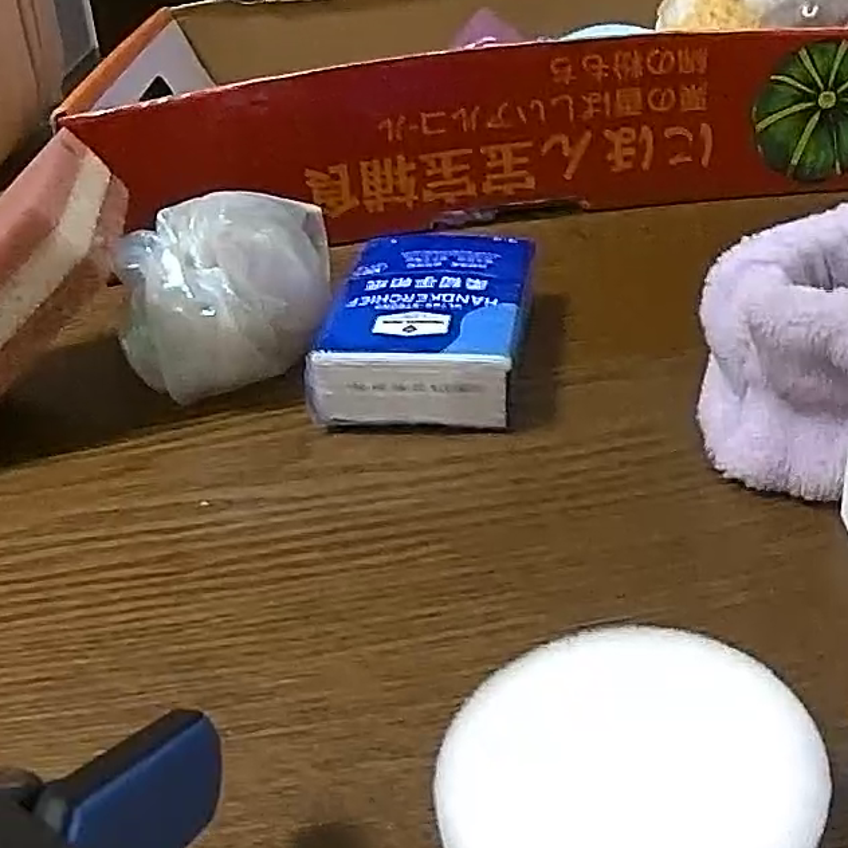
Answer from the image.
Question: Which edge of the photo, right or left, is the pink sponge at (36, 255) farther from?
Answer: right

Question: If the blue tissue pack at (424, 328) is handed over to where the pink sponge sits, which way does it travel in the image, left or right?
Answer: left

